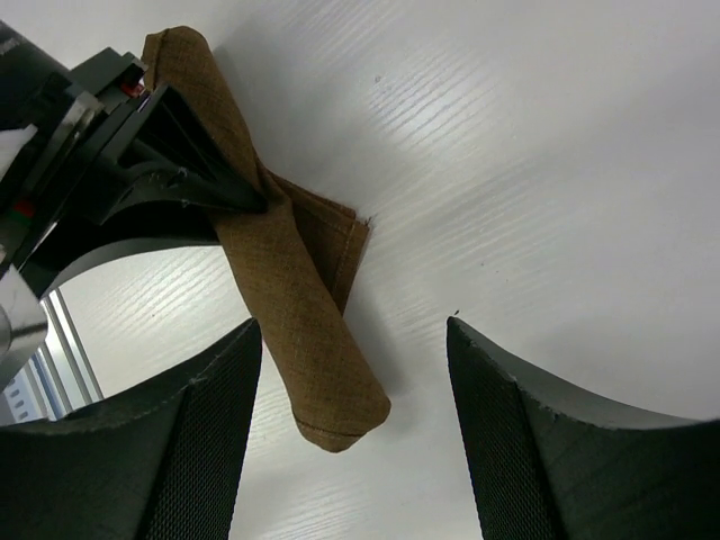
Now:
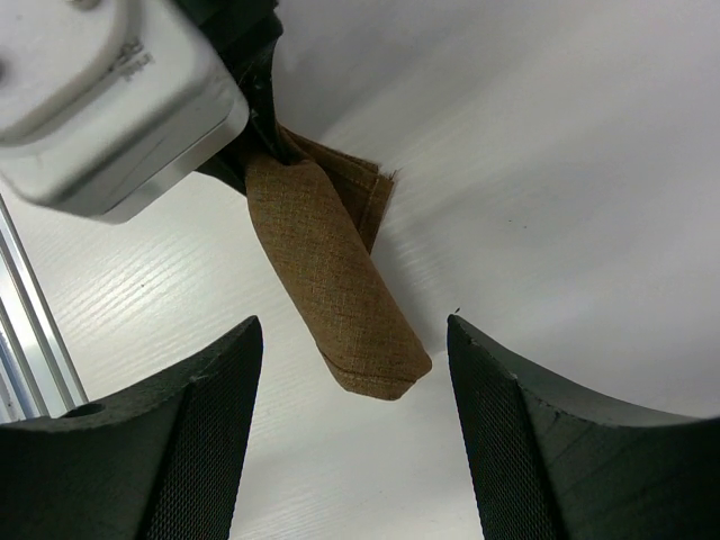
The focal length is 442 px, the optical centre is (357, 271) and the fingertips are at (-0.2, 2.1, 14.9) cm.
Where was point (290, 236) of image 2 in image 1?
[254, 289]
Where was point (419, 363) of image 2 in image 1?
[368, 417]
